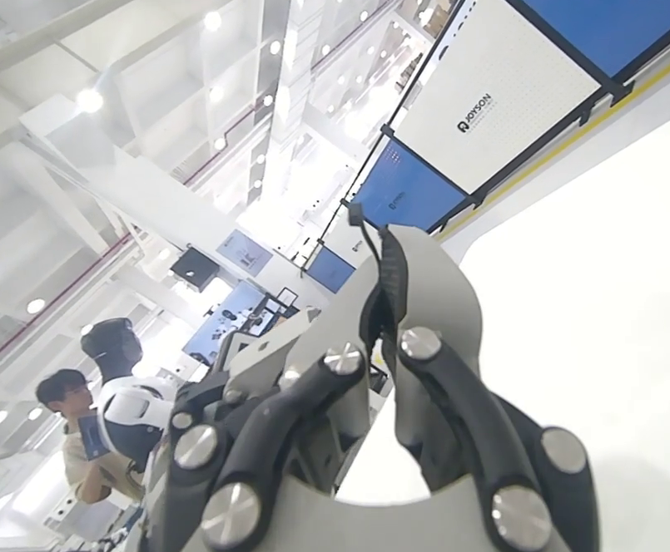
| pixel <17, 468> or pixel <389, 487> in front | pixel <389, 487> |
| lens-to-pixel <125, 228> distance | 16 ft |
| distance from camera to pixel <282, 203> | 19 ft |
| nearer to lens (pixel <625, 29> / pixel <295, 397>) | pixel <295, 397> |
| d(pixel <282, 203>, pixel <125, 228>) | 7 ft |
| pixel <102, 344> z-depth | 5 ft |
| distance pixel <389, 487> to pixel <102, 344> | 4 ft |
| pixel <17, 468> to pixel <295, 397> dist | 20 ft |
